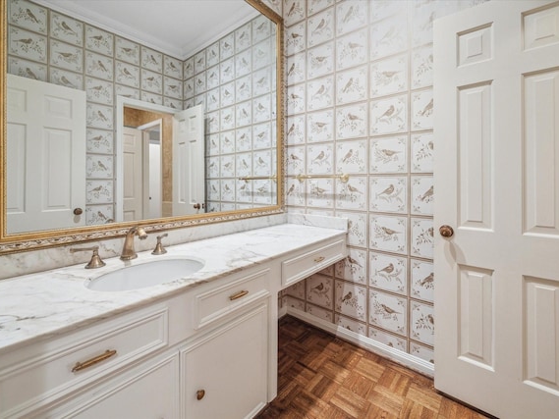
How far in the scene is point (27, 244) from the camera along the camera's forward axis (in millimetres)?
1010

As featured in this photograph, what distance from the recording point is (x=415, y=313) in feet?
5.03

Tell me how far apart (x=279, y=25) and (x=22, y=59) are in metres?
1.65

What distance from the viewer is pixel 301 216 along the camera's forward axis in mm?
2072

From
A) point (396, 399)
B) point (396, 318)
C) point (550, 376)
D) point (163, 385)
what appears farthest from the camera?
point (396, 318)

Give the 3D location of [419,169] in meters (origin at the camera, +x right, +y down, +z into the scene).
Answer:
(0.80, -0.23, 1.47)

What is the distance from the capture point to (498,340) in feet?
3.95

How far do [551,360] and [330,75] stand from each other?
6.36 ft

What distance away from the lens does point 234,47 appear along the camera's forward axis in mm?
1761

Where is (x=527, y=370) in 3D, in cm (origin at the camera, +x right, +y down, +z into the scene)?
(112, 73, 115)

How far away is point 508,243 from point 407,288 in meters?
0.58

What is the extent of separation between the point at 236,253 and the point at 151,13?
128 centimetres

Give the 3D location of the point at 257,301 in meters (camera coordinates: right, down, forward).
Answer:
(-0.09, 0.41, 1.18)

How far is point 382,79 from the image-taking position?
159 centimetres

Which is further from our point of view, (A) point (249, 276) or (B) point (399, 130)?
(B) point (399, 130)

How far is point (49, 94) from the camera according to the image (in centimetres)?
107

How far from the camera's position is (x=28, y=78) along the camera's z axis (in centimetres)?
103

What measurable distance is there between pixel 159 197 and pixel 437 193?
146 centimetres

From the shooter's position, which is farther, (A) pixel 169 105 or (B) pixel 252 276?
(A) pixel 169 105

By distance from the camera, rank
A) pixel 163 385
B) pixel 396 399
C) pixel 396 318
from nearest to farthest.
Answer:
pixel 163 385 < pixel 396 399 < pixel 396 318

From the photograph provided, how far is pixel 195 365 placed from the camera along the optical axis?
37.6 inches

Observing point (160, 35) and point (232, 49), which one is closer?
point (160, 35)

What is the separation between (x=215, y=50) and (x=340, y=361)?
2112 mm
